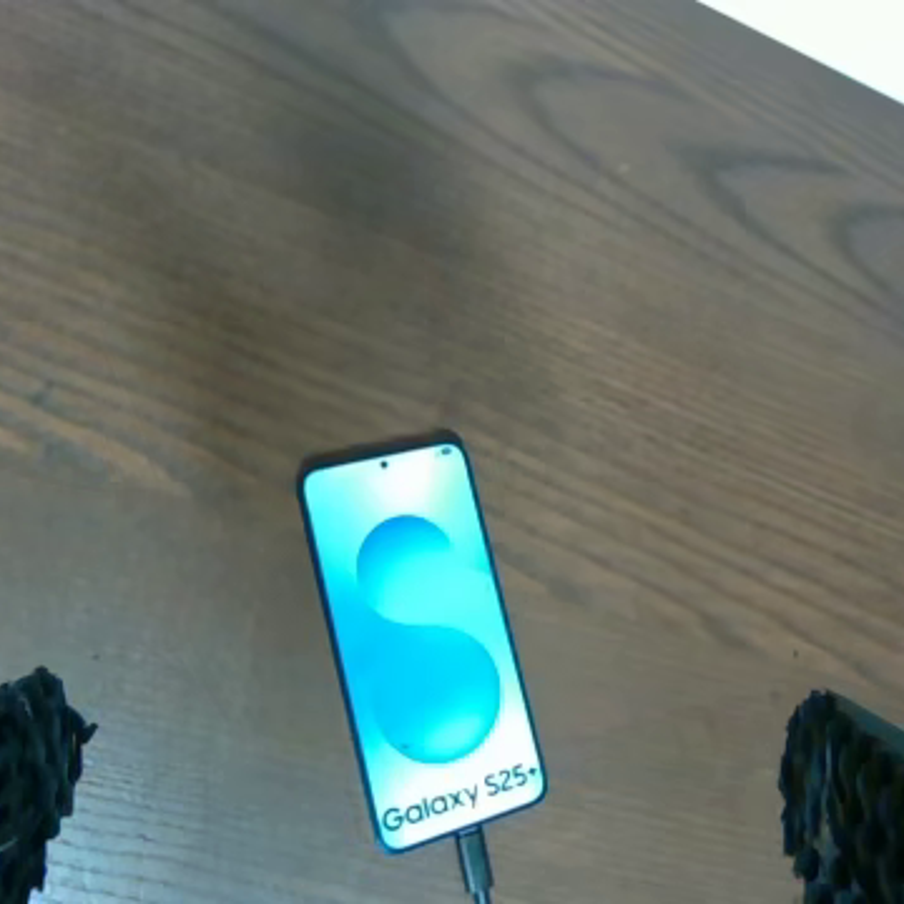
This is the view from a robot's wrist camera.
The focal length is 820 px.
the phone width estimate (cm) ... 7.3
